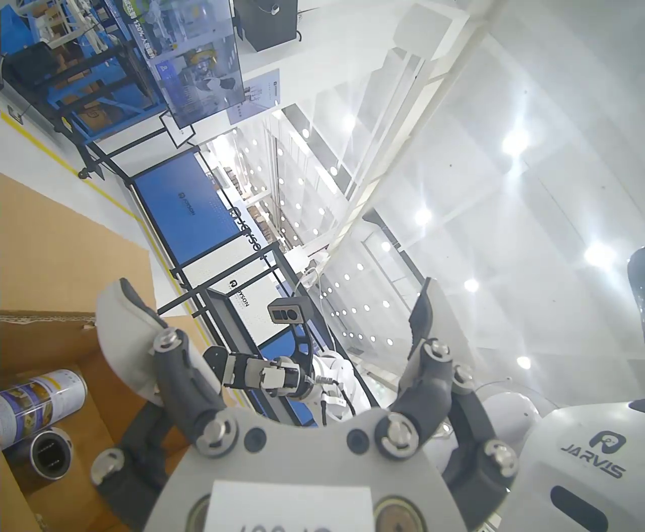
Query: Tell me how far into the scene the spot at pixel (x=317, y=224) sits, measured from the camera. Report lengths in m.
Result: Maybe 6.973 m.
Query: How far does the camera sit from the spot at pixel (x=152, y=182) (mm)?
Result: 3176 mm or so.
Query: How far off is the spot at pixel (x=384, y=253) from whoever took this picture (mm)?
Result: Somewhere near 6321 mm.
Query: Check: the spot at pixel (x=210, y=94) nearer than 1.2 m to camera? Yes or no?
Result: no
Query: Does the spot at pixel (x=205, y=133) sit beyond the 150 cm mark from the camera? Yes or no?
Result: yes
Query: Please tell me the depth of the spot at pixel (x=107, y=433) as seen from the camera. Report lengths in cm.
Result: About 37.3 cm.
